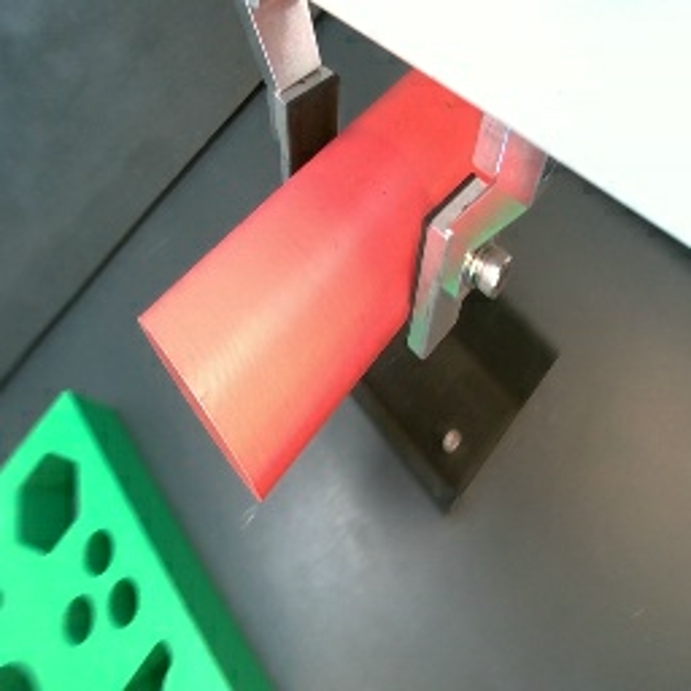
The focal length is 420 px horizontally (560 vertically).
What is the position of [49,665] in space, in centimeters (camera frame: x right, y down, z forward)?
(-18.1, 15.0, 26.4)

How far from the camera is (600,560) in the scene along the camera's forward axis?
0.265m

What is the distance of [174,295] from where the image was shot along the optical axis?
0.397 ft

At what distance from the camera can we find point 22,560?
0.936ft

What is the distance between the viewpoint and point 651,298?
0.298 m

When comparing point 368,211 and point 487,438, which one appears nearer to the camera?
point 368,211

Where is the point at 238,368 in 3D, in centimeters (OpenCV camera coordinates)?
(-2.6, 0.4, 11.1)

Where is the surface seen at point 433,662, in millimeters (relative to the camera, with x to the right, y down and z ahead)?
(61, 151, 269)

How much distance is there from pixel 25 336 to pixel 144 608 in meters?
0.239

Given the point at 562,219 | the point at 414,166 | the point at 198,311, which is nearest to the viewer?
the point at 198,311

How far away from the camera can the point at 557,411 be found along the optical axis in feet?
0.957

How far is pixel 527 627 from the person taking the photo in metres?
0.264

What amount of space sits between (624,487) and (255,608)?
25.7 centimetres

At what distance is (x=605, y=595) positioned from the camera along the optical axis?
26.0cm

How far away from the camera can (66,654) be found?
0.866 ft

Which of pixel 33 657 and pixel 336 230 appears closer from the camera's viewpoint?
pixel 336 230

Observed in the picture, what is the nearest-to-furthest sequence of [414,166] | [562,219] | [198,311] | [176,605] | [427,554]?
[198,311]
[414,166]
[176,605]
[427,554]
[562,219]

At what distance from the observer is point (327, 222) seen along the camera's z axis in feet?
0.420

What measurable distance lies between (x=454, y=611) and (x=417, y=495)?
0.196ft

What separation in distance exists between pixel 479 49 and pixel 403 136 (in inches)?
2.97

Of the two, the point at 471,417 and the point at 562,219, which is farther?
the point at 562,219

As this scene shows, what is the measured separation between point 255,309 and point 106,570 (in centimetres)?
23.4

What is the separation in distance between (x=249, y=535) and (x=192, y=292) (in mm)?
226
